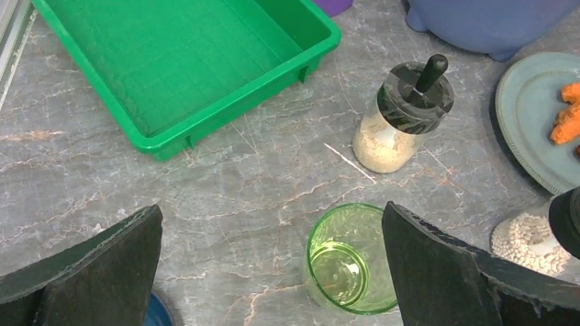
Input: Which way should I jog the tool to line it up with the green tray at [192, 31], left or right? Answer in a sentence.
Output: In the photo, the green tray at [192, 31] is found to the left of the gripper.
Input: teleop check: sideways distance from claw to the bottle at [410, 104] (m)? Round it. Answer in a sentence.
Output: The lateral shift required before the jaws line up with the bottle at [410, 104] is 0.11 metres to the right.
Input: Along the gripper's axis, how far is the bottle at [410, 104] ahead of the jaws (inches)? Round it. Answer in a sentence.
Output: The fingertips would draw level with the bottle at [410, 104] after a forward move of 7 inches.
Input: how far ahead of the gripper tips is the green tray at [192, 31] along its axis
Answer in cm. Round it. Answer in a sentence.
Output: Ignoring sideways offset, the green tray at [192, 31] is ahead of the fingertips along the gripper's pointing direction by 35 centimetres.
